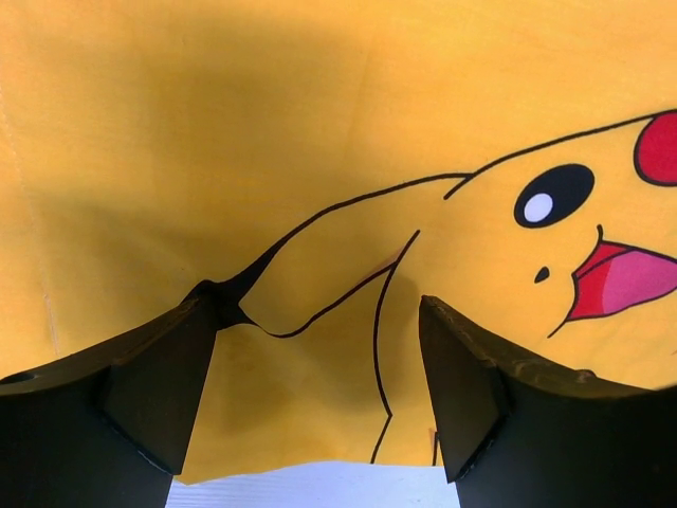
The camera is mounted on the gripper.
The real-world distance between the surface at (x=314, y=316) and the surface at (x=191, y=103) is approximately 0.084 m.
Measured from the camera, the surface at (x=191, y=103) is 0.115 m away.
Seen from the camera, the surface at (x=548, y=78) lies at a depth of 0.126 m.
